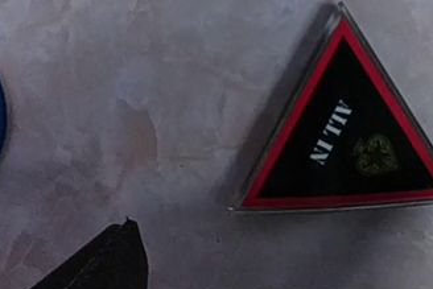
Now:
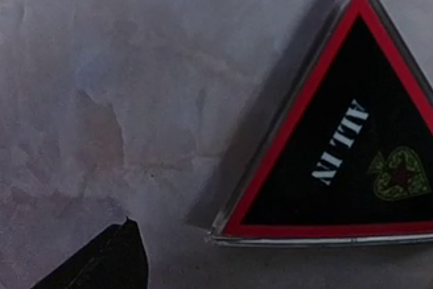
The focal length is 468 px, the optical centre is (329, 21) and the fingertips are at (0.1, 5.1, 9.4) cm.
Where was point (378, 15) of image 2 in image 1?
[357, 37]
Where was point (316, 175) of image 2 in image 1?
[313, 157]
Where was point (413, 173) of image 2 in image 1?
[386, 154]
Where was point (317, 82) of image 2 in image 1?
[312, 88]
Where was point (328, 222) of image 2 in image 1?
[323, 192]
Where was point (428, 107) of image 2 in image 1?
[396, 106]
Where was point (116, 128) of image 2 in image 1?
[151, 129]
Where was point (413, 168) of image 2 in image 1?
[386, 150]
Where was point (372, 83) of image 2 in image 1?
[354, 88]
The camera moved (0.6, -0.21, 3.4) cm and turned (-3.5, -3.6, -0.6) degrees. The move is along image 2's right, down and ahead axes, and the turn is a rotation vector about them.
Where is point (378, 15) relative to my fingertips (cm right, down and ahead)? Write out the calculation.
Same point in image 1: (357, 37)
Lens distortion: small
Corrected for the turn = (357, 37) rotated by (3.5, 3.6, 0.6) degrees = (387, 9)
Disparity in x = 387 - 378 = 9 px, too small to triangulate
Depth by eye ≈ 10.1 cm
Right of the camera = (x - centre x) × depth / focal length = (378 - 329) × 10.1 / 468 = 1.1 cm
Down from the camera = (y - centre y) × depth / focal length = (15 - 21) × 10.1 / 468 = -0.1 cm
From the fingertips = (right, down, depth) - fingertips = (1.1, -0.1, 10.1) - (0.1, 5.1, 9.4) = (1.0, -5.2, 0.7) cm
Is that point where the fingertips would close? no
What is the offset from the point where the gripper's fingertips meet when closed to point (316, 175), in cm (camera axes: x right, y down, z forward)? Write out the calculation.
Same point in image 1: (313, 157)
Lens distortion: small
Corrected for the turn = (313, 157) rotated by (3.5, 3.6, 0.6) degrees = (341, 126)
Disparity in y = 126 - 175 = -49 px
Pixels from centre = 126 - 21 = 105 px
Depth = (focal length × move down - pixels from centre × move ahead) / disparity = (468 × (-0.21) - 105 × 3.4) / (-49) = (-98.28 - 357) / (-49) = -455.28 / (-49) = 9.3 cm
Right of the camera = (x - centre x) × depth / focal length = (316 - 329) × 9.3 / 468 = -0.3 cm
Down from the camera = (y - centre y) × depth / focal length = (175 - 21) × 9.3 / 468 = 3.1 cm
From the fingertips = (right, down, depth) - fingertips = (-0.3, 3.1, 9.3) - (0.1, 5.1, 9.4) = (-0.4, -2.0, -0.1) cm
Is that point where the fingertips would close? maybe
